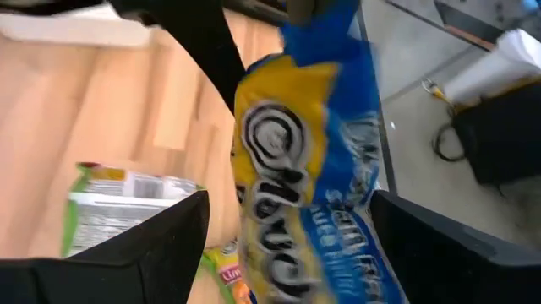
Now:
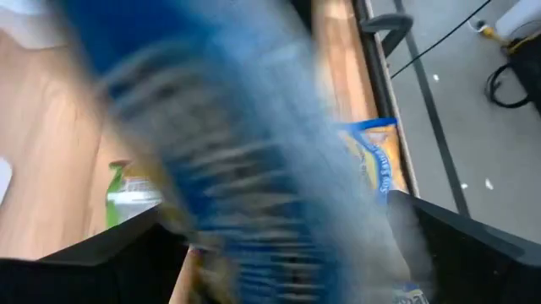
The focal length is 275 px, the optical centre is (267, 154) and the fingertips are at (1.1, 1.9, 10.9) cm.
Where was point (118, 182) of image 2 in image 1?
[83, 183]
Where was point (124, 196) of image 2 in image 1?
[88, 197]
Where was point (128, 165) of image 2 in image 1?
[97, 168]
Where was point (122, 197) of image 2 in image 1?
[86, 198]
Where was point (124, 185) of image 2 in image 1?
[89, 187]
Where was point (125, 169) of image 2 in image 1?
[93, 171]
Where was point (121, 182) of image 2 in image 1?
[86, 184]
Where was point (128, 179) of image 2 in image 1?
[96, 181]
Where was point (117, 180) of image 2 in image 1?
[82, 181]
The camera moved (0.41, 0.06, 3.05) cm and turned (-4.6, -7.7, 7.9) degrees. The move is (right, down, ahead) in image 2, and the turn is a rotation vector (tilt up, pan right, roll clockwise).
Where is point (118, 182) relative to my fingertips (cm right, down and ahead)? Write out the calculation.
Match in image 1: (83, 183)
Lens distortion: small
Corrected for the turn = (83, 183) rotated by (4.6, 7.7, -7.9) degrees = (137, 180)
Shift in x = 137 − 118 = 19 px
Pixels from centre = 137 − 267 = -130 px
Depth = (focal length × move right − pixels from centre × move ahead) / shift = (275 × 0.41 − (-130) × 3.05) / 19 = (112.75 − (-396.5)) / 19 = 509.25 / 19 = 26.8 cm
Right of the camera = (x − centre x) × depth / focal length = (118 − 267) × 26.8 / 275 = -14.5 cm
Down from the camera = (y − centre y) × depth / focal length = (182 − 154) × 26.8 / 275 = 2.7 cm
From the fingertips = (right, down, depth) − fingertips = (-14.5, 2.7, 26.8) − (1.1, 1.9, 10.9) = (-15.6, 0.8, 15.9) cm
Between the fingers? no
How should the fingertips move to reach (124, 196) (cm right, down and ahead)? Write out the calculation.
Match in image 1: (88, 197)
Lens distortion: small, but the point shifts too little to triangulate reliably
Depth ≈ 26.6 cm
Right of the camera ≈ -14.0 cm
Down from the camera ≈ 4.1 cm
From the fingertips = (right, down, depth) − fingertips = (-14.0, 4.1, 26.6) − (1.1, 1.9, 10.9) = (-15.1, 2.2, 15.7) cm
Between the fingers? no
